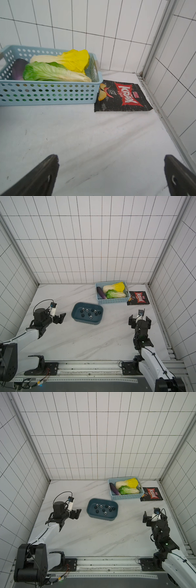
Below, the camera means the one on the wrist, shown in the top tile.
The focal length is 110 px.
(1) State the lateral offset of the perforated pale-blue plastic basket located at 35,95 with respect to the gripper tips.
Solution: Left: 20.4 centimetres.
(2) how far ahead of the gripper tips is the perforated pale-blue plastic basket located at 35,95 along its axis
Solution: Approximately 19.9 centimetres.
